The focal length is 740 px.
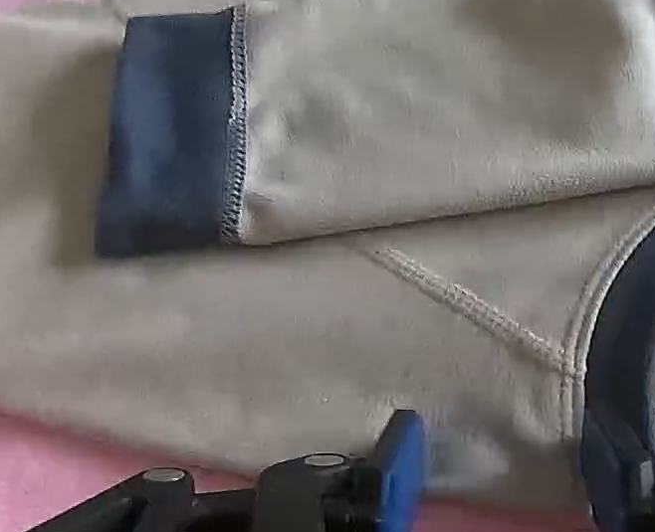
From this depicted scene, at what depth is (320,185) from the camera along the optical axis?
0.203 metres

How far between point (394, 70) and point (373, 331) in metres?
0.084

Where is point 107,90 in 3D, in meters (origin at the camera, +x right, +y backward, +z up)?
(-0.078, -0.245, 0.059)

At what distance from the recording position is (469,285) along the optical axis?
0.603 feet

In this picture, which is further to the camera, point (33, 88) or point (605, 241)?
point (33, 88)

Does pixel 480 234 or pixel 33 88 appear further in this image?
pixel 33 88

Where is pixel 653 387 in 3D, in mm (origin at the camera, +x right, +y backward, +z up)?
(75, -160, -29)

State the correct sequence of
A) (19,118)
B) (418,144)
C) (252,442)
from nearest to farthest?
(252,442) < (418,144) < (19,118)

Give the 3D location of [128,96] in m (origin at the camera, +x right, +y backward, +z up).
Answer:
(-0.065, -0.229, 0.053)

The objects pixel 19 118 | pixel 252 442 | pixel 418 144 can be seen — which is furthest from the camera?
pixel 19 118

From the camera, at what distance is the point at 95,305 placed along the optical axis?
0.668ft

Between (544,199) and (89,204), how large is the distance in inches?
5.42

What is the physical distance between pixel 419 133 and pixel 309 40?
54 mm

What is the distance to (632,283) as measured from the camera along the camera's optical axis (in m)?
0.176

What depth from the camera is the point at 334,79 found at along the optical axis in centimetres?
22.1

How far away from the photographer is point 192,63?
233 mm

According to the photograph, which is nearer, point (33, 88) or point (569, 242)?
point (569, 242)

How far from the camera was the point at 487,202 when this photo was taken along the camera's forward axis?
0.192m

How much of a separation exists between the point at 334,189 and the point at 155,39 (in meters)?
0.091

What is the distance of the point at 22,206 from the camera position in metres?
0.233

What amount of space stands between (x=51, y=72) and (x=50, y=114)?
0.053 feet

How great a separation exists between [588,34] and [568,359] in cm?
11.0

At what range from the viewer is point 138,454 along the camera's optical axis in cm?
18.2
